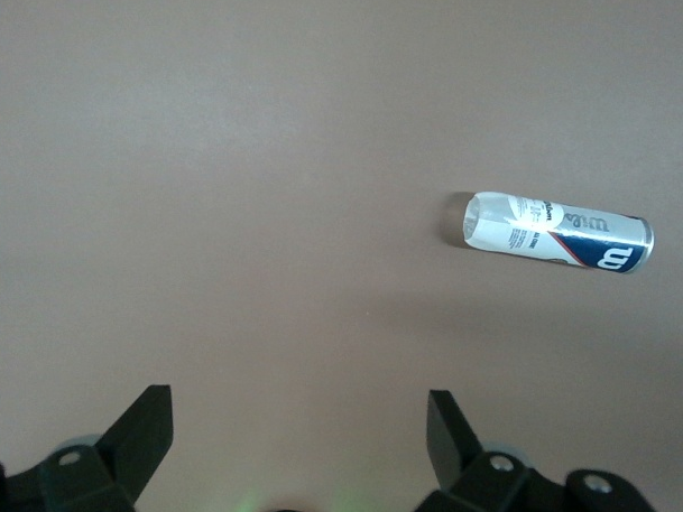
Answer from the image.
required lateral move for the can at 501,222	right
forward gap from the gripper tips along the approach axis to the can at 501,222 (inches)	14.6
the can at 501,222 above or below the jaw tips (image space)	above
